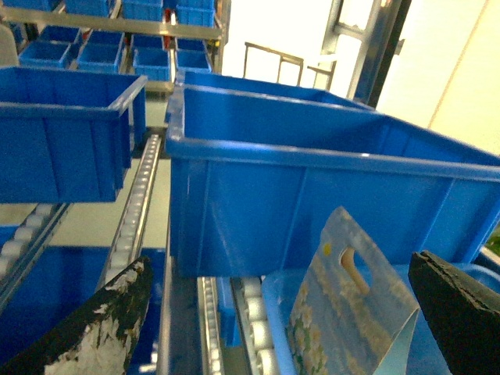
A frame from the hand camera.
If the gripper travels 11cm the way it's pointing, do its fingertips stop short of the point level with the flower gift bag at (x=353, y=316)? nope
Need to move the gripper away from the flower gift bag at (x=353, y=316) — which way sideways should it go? left
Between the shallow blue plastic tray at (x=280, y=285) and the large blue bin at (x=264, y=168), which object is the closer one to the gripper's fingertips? large blue bin
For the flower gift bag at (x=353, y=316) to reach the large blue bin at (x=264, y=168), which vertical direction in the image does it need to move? up
